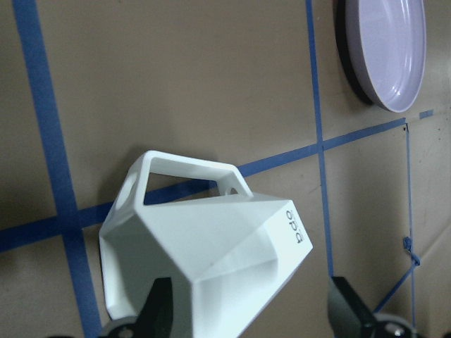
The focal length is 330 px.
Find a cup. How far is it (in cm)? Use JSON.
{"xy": [204, 253], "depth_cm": 13.9}
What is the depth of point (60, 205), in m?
0.16
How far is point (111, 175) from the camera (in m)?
0.18
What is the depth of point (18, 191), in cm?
15.0
